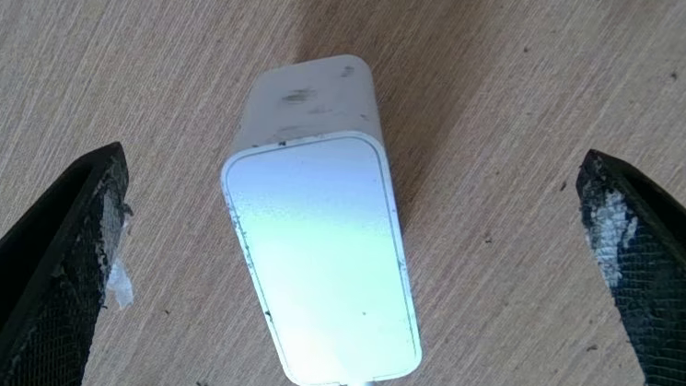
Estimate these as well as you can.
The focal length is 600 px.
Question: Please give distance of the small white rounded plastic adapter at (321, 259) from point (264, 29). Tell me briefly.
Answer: Somewhere around 7.2 centimetres.

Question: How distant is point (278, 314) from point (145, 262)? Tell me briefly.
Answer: That's roughly 6.8 centimetres.

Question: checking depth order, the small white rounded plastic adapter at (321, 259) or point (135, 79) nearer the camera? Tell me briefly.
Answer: The small white rounded plastic adapter at (321, 259) is nearer.

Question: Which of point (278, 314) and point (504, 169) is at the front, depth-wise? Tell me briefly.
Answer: Looks like point (278, 314).

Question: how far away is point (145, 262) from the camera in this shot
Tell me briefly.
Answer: About 16.3 centimetres.

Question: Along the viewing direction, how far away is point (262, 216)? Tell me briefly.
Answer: Somewhere near 10.2 centimetres.

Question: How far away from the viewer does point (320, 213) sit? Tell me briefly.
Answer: Point (320, 213) sits about 10.1 centimetres away.

